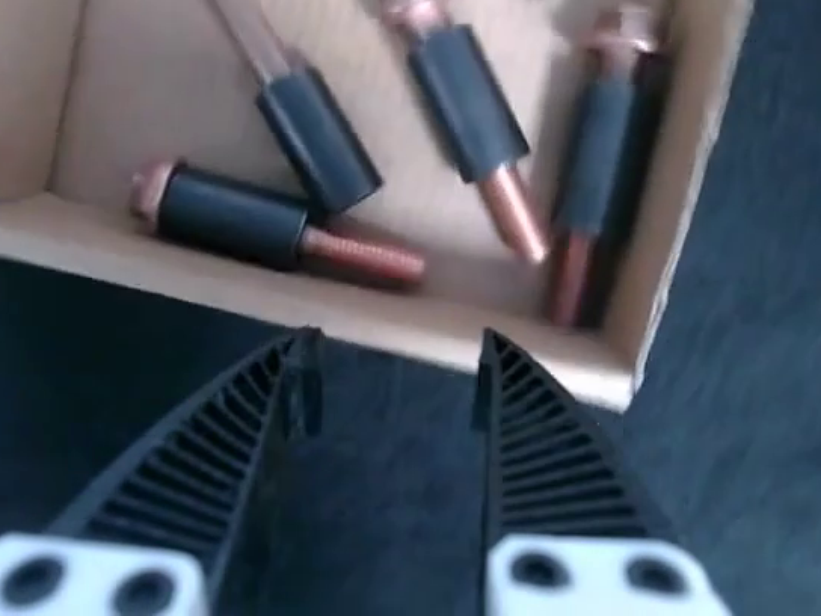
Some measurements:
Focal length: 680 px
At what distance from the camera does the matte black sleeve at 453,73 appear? 174 millimeters
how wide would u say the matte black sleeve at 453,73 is 18 millimeters
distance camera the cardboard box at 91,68 189 millimeters
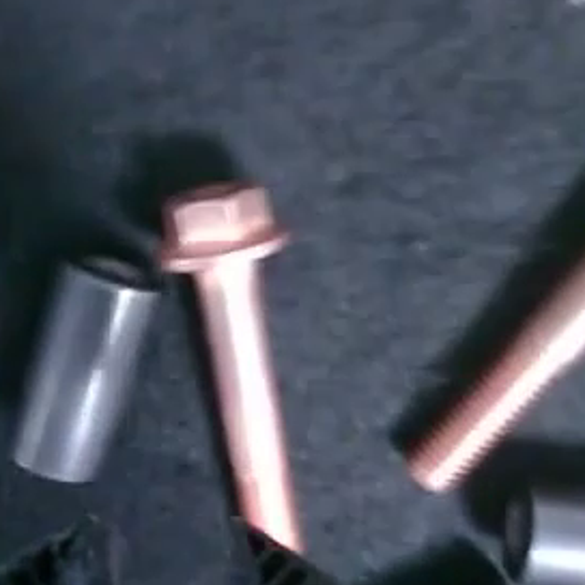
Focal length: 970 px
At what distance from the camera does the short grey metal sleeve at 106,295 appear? 166 millimeters
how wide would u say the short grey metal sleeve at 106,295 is 17 millimeters
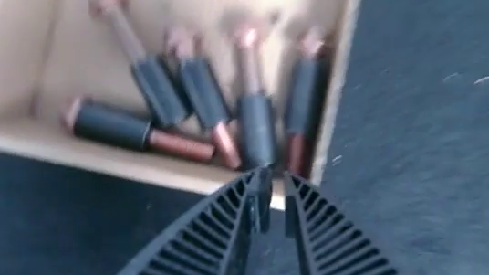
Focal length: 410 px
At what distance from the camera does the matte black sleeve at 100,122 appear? 201 millimeters
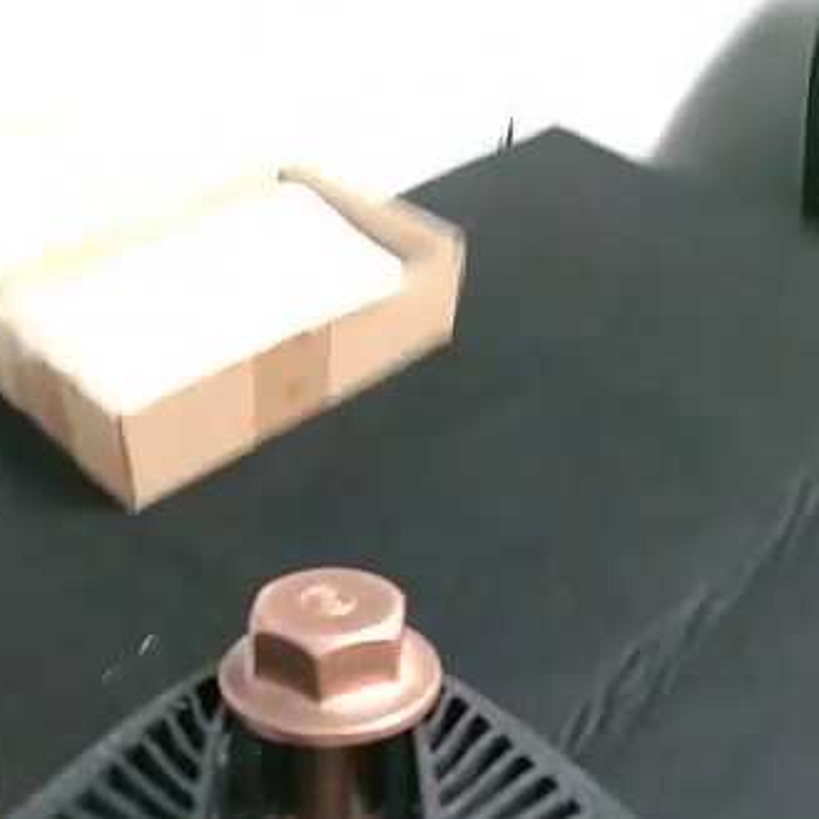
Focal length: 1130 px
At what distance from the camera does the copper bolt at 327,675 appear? 108 millimeters
